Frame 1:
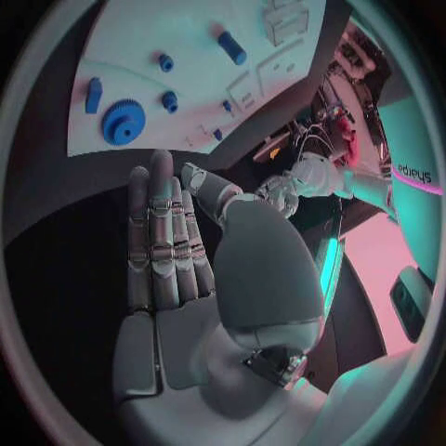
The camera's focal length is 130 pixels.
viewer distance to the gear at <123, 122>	10.7 cm
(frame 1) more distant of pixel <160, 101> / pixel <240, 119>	pixel <240, 119>
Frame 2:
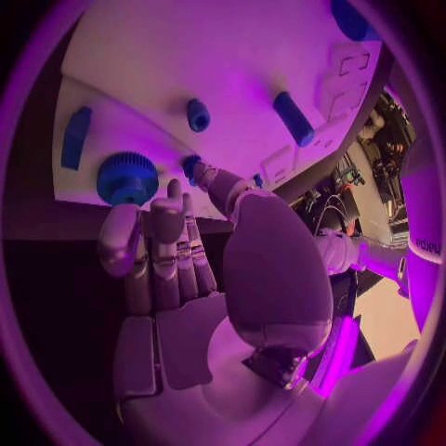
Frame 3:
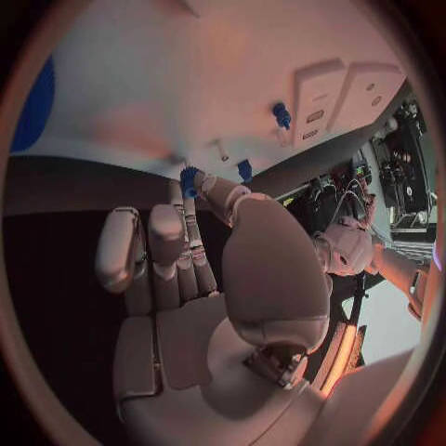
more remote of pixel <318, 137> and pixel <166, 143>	pixel <318, 137>
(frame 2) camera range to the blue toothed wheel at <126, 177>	8.9 cm
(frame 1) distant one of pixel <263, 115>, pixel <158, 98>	pixel <263, 115>
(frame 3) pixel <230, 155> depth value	16.0 cm
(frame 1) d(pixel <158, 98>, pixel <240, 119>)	26.3 cm
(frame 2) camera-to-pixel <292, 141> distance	14.5 cm
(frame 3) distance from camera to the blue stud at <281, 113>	9.4 cm
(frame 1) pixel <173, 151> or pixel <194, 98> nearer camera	pixel <194, 98>
